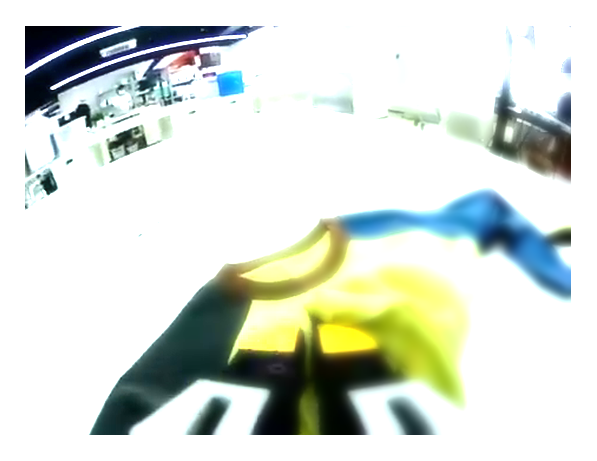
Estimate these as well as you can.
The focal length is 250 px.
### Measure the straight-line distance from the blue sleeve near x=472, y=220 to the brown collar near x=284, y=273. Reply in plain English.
The vector from the blue sleeve near x=472, y=220 to the brown collar near x=284, y=273 has a length of 0.22 m.

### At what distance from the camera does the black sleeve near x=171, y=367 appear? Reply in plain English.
Along the camera's viewing axis, the black sleeve near x=171, y=367 is 0.15 m out.

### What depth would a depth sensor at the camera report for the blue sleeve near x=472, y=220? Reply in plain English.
The blue sleeve near x=472, y=220 sits 0.23 m from the camera.

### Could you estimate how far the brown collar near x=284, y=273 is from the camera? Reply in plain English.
The distance between the lens and the brown collar near x=284, y=273 is 0.22 m.

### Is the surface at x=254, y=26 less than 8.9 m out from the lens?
Yes.

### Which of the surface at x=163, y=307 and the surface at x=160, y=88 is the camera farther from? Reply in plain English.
Measured from the camera, the farther of the surface at x=163, y=307 and the surface at x=160, y=88 is the surface at x=160, y=88.

